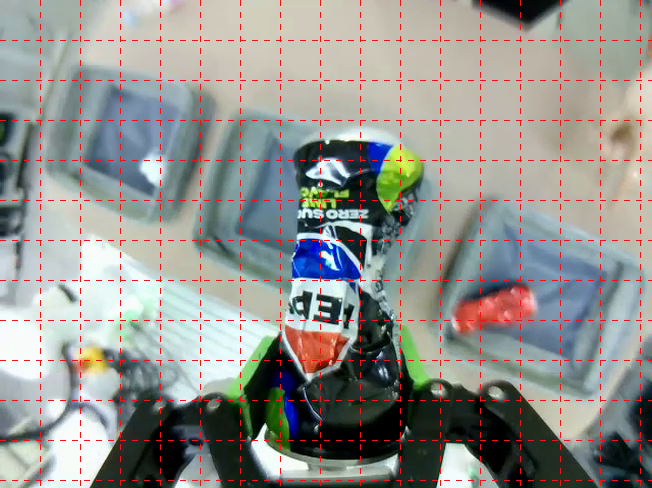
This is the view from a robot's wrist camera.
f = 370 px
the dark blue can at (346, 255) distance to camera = 111 millimeters
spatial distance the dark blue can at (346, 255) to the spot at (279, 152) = 451 millimeters
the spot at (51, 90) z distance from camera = 1585 millimeters
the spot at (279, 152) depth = 531 millimeters
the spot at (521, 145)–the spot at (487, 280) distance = 205 millimeters
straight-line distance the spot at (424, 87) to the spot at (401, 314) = 335 millimeters
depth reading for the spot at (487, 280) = 508 millimeters
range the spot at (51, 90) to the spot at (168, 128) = 1803 millimeters
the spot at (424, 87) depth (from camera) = 487 millimeters
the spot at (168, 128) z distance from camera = 558 millimeters
